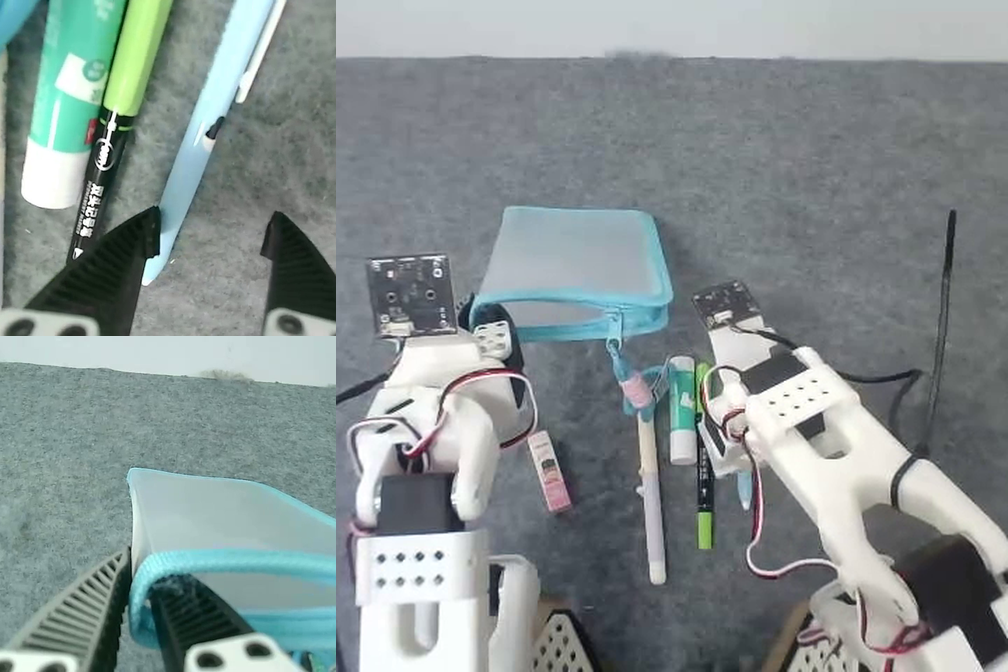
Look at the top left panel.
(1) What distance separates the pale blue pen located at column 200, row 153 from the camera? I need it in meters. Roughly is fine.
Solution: Approx. 0.11 m.
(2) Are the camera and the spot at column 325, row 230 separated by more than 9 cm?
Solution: Yes.
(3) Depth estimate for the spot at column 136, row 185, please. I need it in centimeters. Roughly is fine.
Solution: Approx. 12 cm.
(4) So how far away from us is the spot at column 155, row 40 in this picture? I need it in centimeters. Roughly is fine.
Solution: Approx. 9 cm.
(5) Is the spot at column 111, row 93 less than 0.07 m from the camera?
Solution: No.
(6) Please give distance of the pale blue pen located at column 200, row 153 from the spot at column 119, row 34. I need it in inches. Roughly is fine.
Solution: Approx. 2 in.
